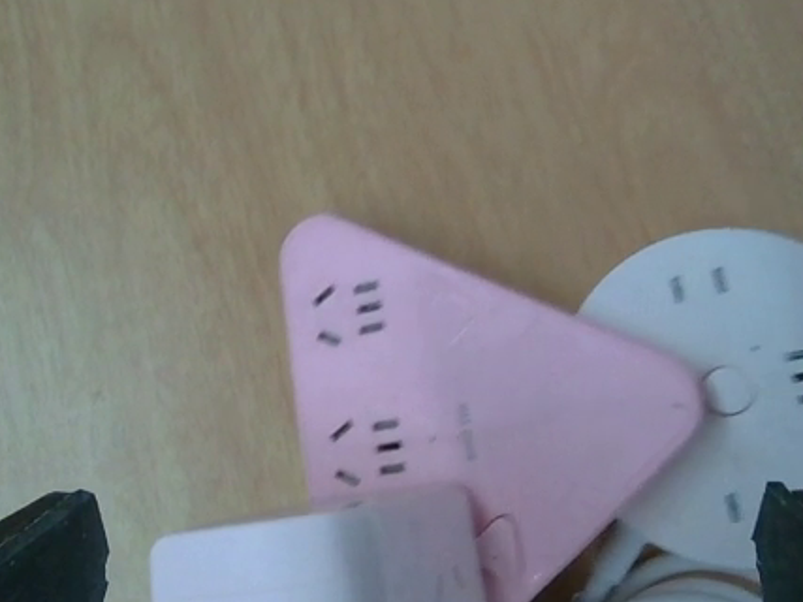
Holding the white round socket @ (768, 377) still, which way must the gripper be shifted, left or right as the camera sees it, to end up at the white round socket @ (768, 377)? right
If the white round socket @ (768, 377) and the pink triangular socket @ (467, 397) were packed into a tray keeping their left-to-right order from the photo, which end would the white round socket @ (768, 377) go in, right or left? right
